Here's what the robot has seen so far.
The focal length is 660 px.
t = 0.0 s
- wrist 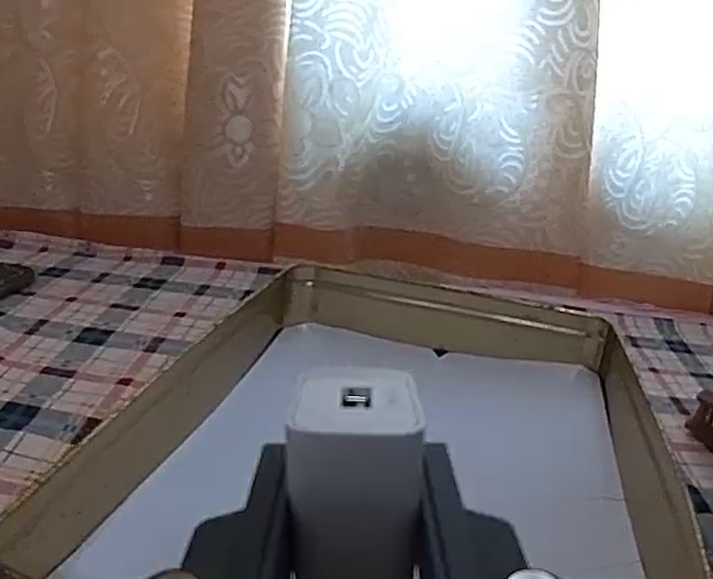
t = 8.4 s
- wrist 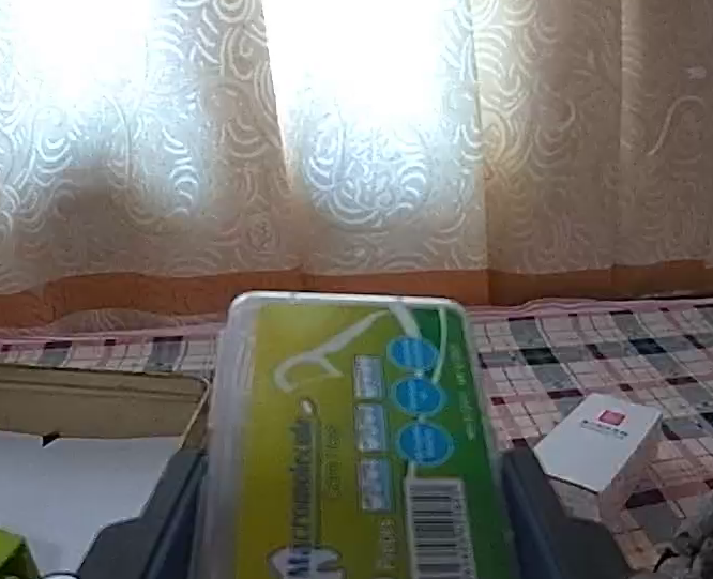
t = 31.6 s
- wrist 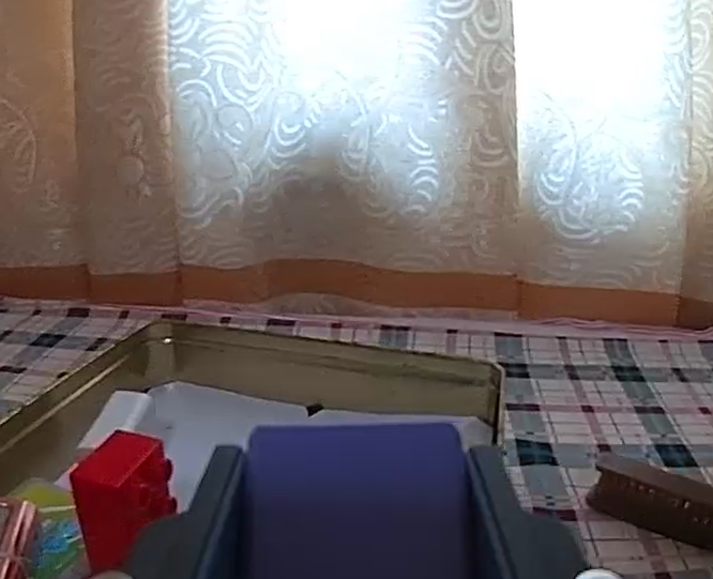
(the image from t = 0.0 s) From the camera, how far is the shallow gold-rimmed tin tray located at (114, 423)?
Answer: about 0.212 metres
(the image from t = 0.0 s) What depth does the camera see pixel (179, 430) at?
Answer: about 0.269 metres
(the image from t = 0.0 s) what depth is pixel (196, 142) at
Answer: about 0.534 metres
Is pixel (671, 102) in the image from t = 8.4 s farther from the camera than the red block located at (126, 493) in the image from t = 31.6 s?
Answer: yes
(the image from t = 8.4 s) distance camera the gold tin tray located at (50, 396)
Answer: about 0.304 metres
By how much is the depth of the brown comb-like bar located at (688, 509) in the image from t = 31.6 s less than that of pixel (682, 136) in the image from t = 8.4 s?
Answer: 0.223 metres
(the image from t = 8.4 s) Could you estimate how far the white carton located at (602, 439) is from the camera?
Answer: about 0.275 metres
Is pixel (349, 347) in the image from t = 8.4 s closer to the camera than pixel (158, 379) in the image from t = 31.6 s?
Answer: yes
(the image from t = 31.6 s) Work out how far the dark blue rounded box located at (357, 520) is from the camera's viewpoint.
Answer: about 0.102 metres
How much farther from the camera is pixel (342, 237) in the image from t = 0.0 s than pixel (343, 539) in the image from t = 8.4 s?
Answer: 0.472 metres
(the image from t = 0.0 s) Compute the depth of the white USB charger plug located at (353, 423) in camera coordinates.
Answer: about 0.100 metres
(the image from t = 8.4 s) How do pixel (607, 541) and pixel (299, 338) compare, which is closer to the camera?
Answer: pixel (607, 541)
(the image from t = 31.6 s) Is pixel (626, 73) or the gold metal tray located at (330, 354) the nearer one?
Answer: the gold metal tray located at (330, 354)
